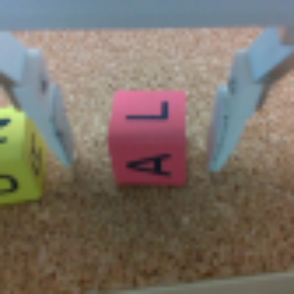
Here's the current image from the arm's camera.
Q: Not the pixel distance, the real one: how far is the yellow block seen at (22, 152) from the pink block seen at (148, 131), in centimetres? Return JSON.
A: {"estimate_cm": 5.7}
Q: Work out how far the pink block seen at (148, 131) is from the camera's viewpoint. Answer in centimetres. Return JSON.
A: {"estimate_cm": 16.6}
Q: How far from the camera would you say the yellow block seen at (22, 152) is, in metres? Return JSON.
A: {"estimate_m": 0.165}
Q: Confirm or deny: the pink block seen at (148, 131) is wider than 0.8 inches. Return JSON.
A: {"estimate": true}
